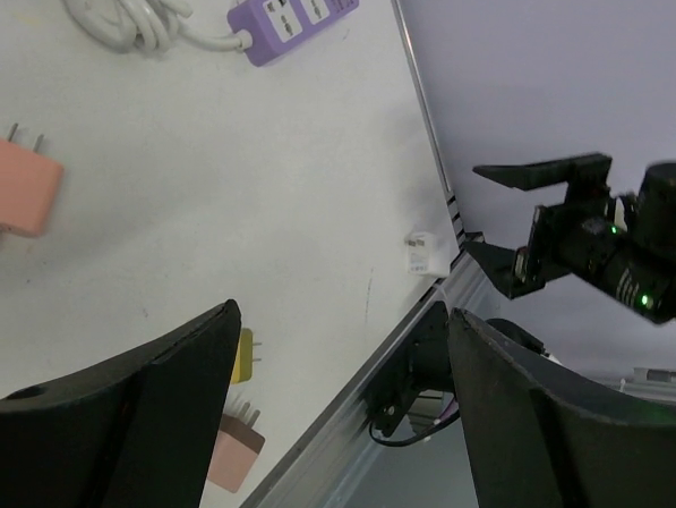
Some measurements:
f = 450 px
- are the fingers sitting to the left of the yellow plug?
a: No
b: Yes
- a: No
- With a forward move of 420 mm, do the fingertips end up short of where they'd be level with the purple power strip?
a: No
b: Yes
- a: No
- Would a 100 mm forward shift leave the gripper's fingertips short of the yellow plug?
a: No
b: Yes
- a: No
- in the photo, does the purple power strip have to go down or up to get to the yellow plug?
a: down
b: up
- a: down
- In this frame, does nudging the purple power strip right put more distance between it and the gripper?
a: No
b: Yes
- a: No
